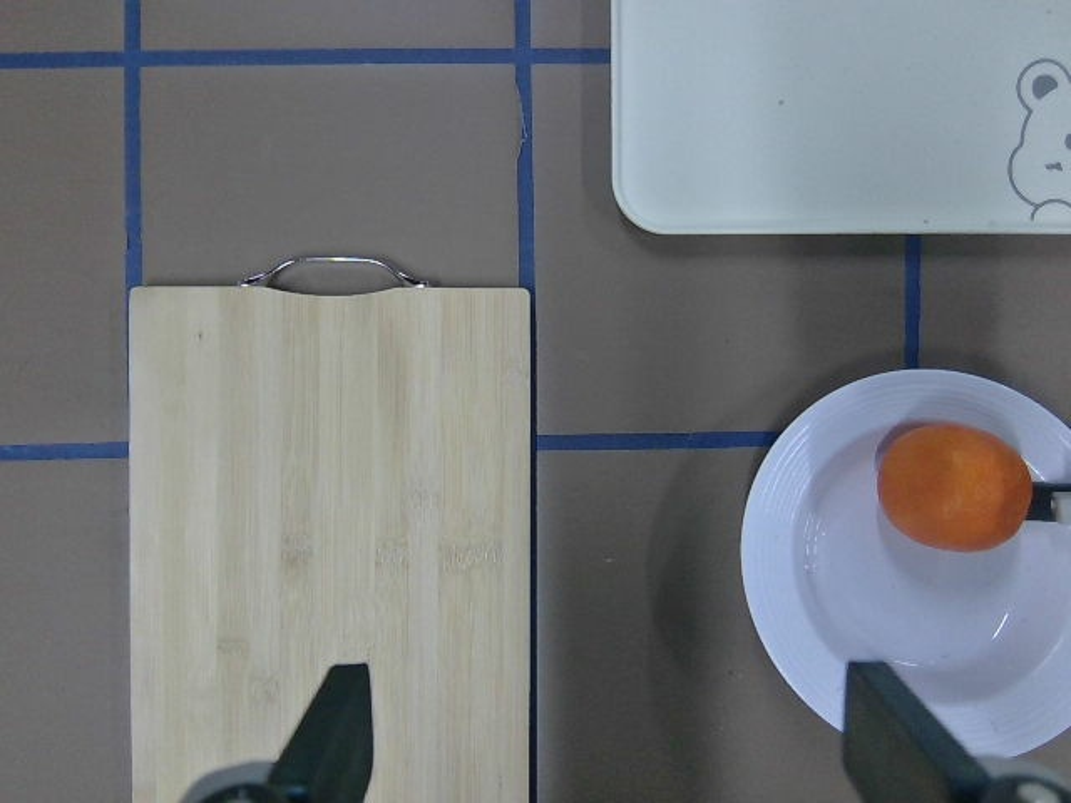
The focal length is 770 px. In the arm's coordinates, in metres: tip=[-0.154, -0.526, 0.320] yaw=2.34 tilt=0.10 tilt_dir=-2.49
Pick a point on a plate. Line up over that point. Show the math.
Plate: pixel (973, 628)
Spot straight below the gripper: (555, 490)
Error right in the picture ~ 0.262 m
Error up in the picture ~ -0.091 m
Picture right, in the arm's axes = (cos(yaw), sin(yaw)) = (cos(2.34), sin(2.34)) = (-0.696, 0.718)
Picture up, in the arm's axes = (-sin(yaw), cos(yaw)) = (-0.718, -0.696)
Move = error right * picture right + error up * picture up = 0.262 * (-0.696, 0.718) + (-0.091) * (-0.718, -0.696) = (-0.117, 0.251) m
Goal = tip + move = (-0.154, -0.526) + (-0.117, 0.251) = (-0.271, -0.275) m
Length of the move = sqrt((-0.117)**2 + 0.251**2) = 0.277 m
Already lined up (within 0.02 m)? 0.277 >= 0.02, so no
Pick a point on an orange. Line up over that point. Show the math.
Orange: pixel (954, 484)
Spot straight below the gripper: (555, 490)
Error right in the picture ~ 0.223 m
Error up in the picture ~ 0.007 m
Picture right, in the arm's axes = (cos(yaw), sin(yaw)) = (cos(2.34), sin(2.34)) = (-0.696, 0.718)
Picture up, in the arm's axes = (-sin(yaw), cos(yaw)) = (-0.718, -0.696)
Move = error right * picture right + error up * picture up = 0.223 * (-0.696, 0.718) + 0.007 * (-0.718, -0.696) = (-0.160, 0.155) m
Goal = tip + move = (-0.154, -0.526) + (-0.160, 0.155) = (-0.314, -0.371) m
Length of the move = sqrt((-0.160)**2 + 0.155**2) = 0.223 m
Already lined up (within 0.02 m)? 0.223 >= 0.02, so no
